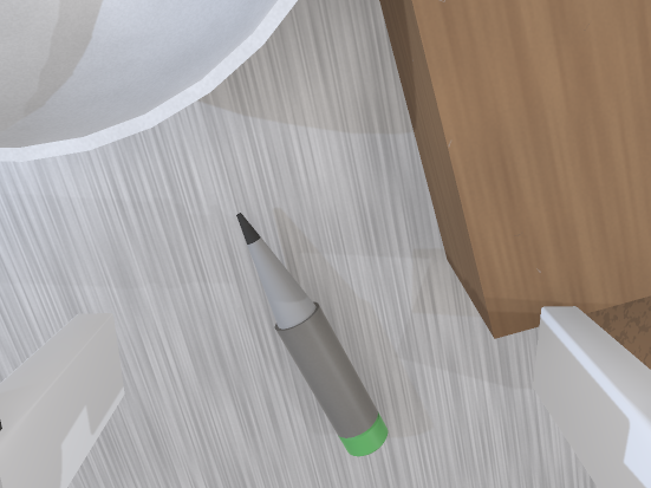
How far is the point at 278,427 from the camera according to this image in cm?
21.9

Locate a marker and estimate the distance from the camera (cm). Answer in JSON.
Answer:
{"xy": [317, 352], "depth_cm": 19.0}

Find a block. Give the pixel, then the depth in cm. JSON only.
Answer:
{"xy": [559, 132], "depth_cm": 12.5}

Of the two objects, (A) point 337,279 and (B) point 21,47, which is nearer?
(B) point 21,47

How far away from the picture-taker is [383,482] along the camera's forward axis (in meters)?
0.227

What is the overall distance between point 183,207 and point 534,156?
11.5 cm

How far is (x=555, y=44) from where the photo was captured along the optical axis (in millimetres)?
120

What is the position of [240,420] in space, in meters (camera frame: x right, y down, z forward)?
(-0.033, 0.067, 0.218)

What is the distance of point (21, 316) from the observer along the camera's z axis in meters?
0.205

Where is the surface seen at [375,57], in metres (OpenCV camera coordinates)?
(0.015, -0.058, 0.178)

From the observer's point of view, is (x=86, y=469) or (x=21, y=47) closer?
(x=21, y=47)

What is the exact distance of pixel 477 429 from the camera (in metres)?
0.219

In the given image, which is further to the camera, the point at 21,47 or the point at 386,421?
the point at 386,421

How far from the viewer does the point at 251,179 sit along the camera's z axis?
0.190 m

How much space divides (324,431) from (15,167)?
14.4 cm

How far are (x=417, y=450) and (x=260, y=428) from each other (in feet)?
0.204

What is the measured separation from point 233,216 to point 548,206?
0.341ft

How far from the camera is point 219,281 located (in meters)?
0.201

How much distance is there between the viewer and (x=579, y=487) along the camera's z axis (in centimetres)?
22.7
